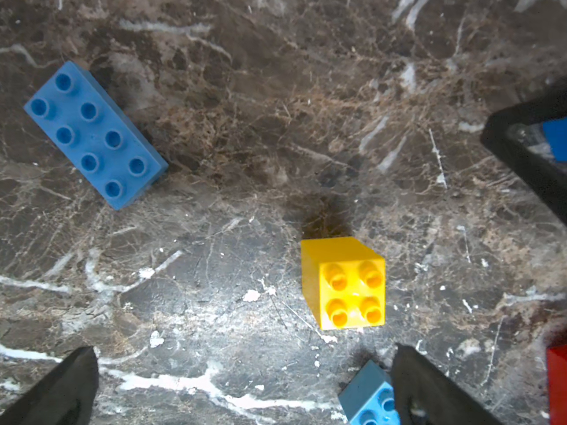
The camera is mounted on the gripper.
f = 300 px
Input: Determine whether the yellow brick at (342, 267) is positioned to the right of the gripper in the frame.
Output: Yes
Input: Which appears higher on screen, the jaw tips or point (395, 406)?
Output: The jaw tips are higher in the camera image.
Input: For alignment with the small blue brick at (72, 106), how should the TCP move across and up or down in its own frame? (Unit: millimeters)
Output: The sideways and vertical offset from the gripper's axis to the small blue brick at (72, 106) is 83mm left and 61mm up.
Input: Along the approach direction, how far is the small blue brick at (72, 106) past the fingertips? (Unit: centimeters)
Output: The small blue brick at (72, 106) is 8.4cm ahead.
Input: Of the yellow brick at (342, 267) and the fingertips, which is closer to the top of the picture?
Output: The yellow brick at (342, 267) is closer to the top edge than the fingertips.
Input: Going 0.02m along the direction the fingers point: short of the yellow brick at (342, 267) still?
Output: Yes
